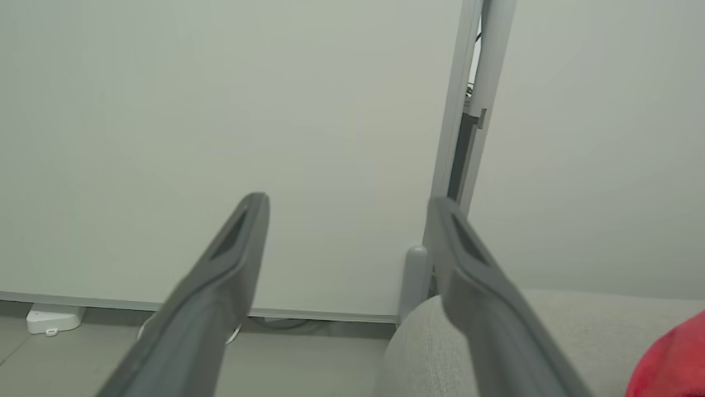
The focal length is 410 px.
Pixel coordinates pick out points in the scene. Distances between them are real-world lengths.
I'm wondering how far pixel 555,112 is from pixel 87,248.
85.3 cm
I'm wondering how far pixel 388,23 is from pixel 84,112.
50.1 cm
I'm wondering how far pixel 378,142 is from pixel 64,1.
51.7 cm
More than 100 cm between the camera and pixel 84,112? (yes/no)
no
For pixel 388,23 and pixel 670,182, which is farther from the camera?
pixel 670,182
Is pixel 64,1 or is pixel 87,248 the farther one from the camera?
pixel 87,248
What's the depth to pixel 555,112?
65.0 cm
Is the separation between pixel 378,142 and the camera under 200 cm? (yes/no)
yes
